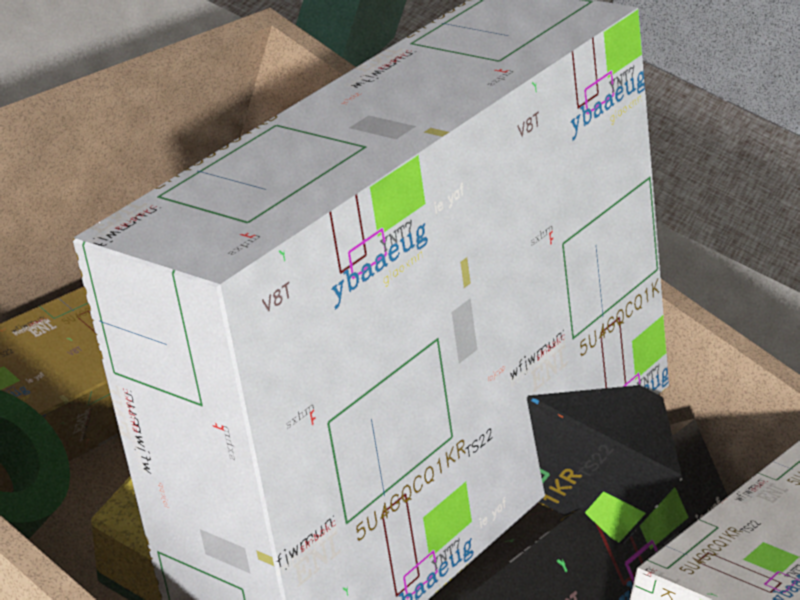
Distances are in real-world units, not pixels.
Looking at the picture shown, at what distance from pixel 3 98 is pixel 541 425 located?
1.281 ft

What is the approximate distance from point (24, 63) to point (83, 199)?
20.3 centimetres

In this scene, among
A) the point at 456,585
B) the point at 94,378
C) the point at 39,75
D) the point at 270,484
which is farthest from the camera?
the point at 39,75

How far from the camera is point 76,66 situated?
98.8cm

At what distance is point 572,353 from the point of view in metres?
0.68

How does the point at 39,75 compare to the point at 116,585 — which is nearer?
the point at 116,585

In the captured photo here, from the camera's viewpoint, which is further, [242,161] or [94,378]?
[94,378]

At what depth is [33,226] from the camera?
2.560 feet

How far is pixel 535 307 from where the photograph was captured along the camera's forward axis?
2.148 ft

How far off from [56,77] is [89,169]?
0.20 m

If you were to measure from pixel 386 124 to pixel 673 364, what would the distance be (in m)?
0.21

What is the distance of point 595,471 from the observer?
680 mm

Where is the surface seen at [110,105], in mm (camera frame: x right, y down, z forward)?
(-111, -75, 773)

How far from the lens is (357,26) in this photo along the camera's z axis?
7.057 feet

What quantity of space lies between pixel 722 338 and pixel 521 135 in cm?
16.3

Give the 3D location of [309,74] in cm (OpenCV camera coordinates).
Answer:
(-3.7, -9.3, 83.1)

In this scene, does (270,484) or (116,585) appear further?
(116,585)

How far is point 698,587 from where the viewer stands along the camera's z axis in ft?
1.91

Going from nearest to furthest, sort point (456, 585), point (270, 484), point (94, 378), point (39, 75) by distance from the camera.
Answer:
point (270, 484) → point (456, 585) → point (94, 378) → point (39, 75)

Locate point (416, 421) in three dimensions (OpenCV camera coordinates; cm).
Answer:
(0.5, 3.7, 61.9)

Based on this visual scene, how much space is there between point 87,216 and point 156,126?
0.149ft

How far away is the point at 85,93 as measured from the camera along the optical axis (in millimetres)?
758

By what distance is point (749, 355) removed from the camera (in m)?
0.75
